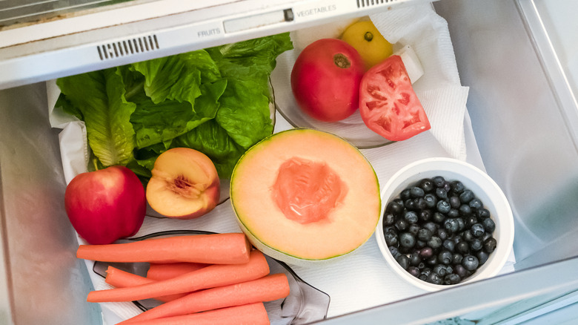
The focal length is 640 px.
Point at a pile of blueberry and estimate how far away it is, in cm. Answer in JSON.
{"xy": [439, 231], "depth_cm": 62.6}
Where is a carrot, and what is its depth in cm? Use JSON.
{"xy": [189, 280], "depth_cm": 60.2}
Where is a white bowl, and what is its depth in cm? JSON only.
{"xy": [470, 183], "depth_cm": 63.3}
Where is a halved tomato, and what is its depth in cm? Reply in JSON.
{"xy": [391, 102], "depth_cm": 63.9}
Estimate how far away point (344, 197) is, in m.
0.58
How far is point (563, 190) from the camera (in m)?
0.60
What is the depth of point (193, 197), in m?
0.61
